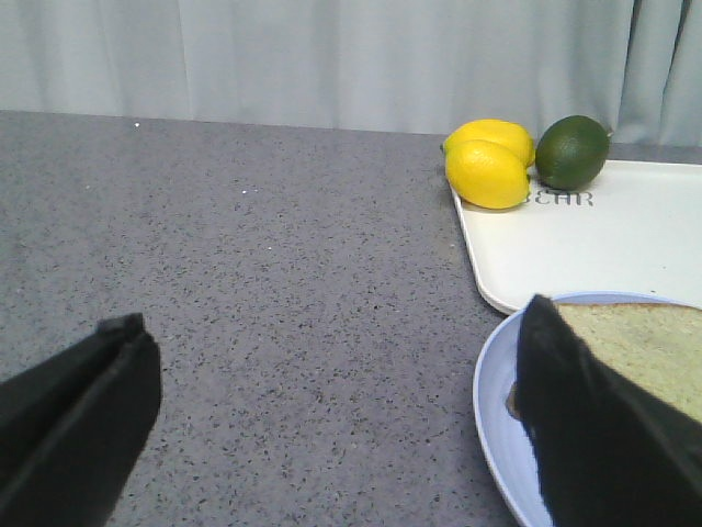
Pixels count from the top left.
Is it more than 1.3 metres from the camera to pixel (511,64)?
no
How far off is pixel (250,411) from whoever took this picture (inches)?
approximately 12.1 inches
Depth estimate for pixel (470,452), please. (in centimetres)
approximately 29.0 centimetres
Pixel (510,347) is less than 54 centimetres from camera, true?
yes
